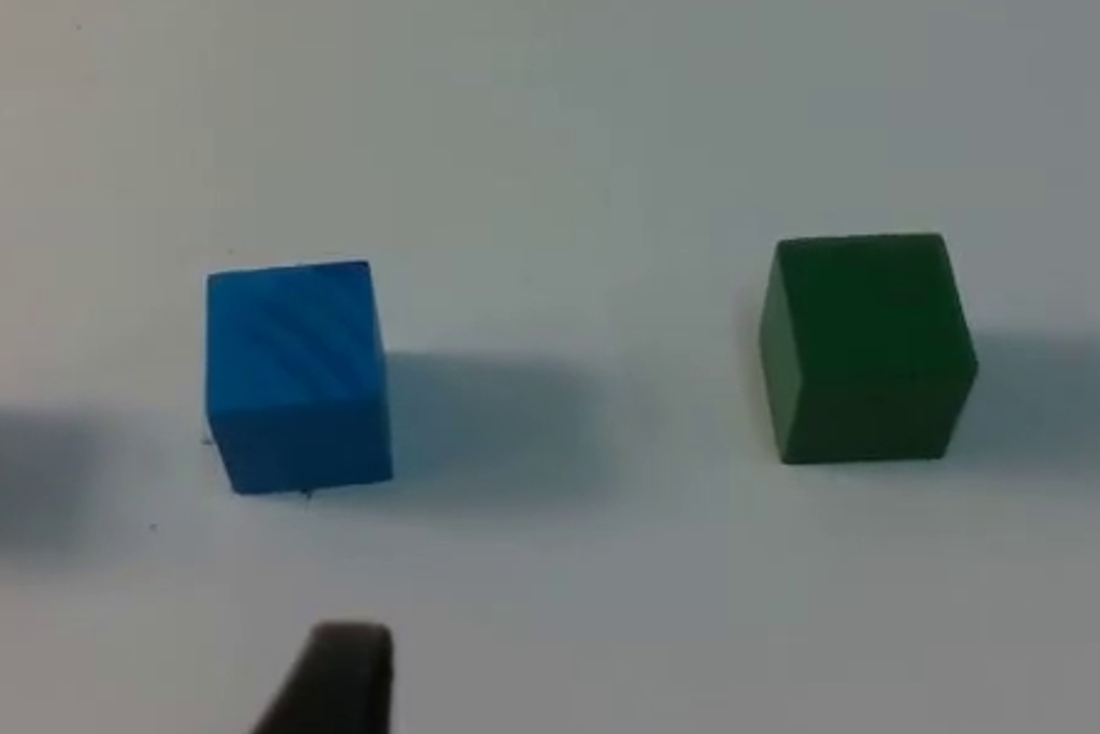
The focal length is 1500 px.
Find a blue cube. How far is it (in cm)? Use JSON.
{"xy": [297, 376], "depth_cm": 42.4}
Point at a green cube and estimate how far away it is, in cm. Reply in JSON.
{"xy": [863, 347], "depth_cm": 42.3}
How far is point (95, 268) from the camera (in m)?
0.52
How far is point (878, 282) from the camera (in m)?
0.43
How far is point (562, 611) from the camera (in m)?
0.43
